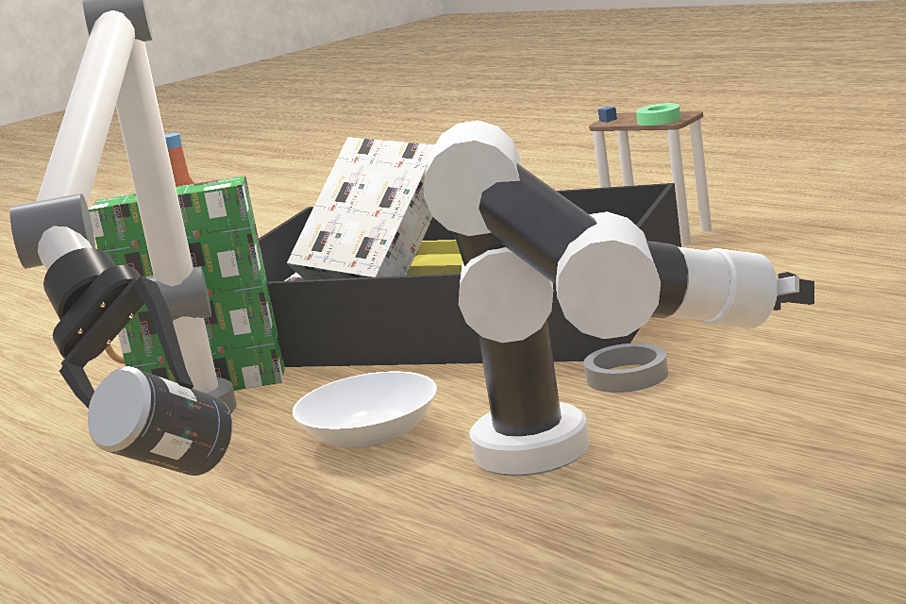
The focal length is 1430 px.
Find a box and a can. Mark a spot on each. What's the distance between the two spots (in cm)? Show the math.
Box: at (366, 213), depth ≈ 196.4 cm
Can: at (159, 422), depth ≈ 120.3 cm
Gap across the image ≈ 25.6 cm
Depth gap = 196.4 - 120.3 = 76.1 cm
Distance = √(gap across the image² + depth gap²) = √(25.6² + 76.1²) = 80.3 cm
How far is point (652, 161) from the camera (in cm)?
276.8
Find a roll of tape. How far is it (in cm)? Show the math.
Position in the image: (626, 377)
Opposite edges: (586, 372), (666, 362)
Span in the image = √((666 - 586)² + (372 - 362)²) = 81 px
Real span ≈ 9.5 cm
Depth = focal length · real span / span in the image = 1430 · 9.5 / 81 = 167.7 cm
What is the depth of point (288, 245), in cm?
223.0
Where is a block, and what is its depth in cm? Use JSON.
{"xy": [607, 113], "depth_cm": 223.2}
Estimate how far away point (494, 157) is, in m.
1.400
